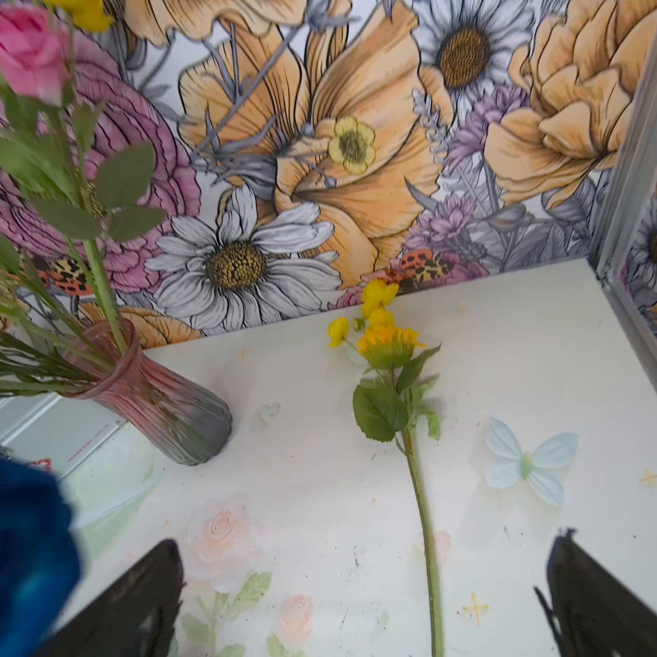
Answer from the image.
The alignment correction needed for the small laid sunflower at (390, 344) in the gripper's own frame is 0.03 m to the right and 0.13 m down.
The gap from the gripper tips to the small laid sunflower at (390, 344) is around 0.39 m.
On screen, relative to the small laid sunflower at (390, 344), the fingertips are lower.
